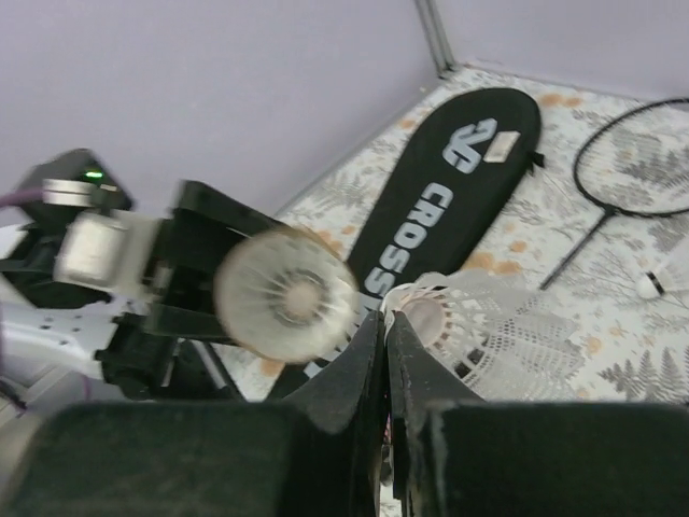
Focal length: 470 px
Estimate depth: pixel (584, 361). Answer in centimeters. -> 45.0cm.
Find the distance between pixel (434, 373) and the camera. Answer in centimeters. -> 9.0cm.
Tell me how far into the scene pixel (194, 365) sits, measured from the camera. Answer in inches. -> 25.8in.
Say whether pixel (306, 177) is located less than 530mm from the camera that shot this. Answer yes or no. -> No.
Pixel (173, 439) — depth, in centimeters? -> 3.3cm.
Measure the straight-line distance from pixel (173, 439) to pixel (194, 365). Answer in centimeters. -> 66.5cm.
